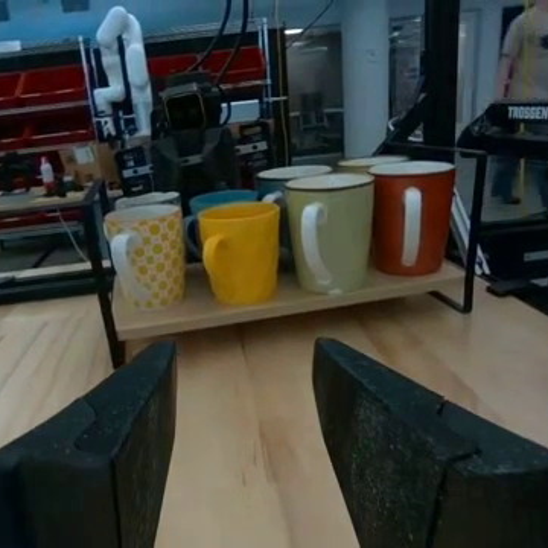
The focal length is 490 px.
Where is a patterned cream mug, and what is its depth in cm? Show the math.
Position in the image: (142, 229)
Edges: (141, 206), (152, 309)
Size in the image = √((152 - 141)² + (309 - 206)²) = 104 px
True size ≈ 11.4 cm
Depth = focal length × true size / size in the image = 490 × 11.4 / 104 = 53.7 cm
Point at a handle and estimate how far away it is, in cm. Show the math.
Position in the image: (413, 197)
Edges: (411, 265), (413, 188)
Size in the image = √((413 - 411)² + (265 - 188)²) = 77 px
True size ≈ 9.0 cm
Depth = focal length × true size / size in the image = 490 × 9.0 / 77 = 57.3 cm
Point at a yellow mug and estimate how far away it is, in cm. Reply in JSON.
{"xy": [238, 226], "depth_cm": 50.6}
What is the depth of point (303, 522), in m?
0.307
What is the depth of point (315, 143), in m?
4.439
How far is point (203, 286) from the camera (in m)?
0.594
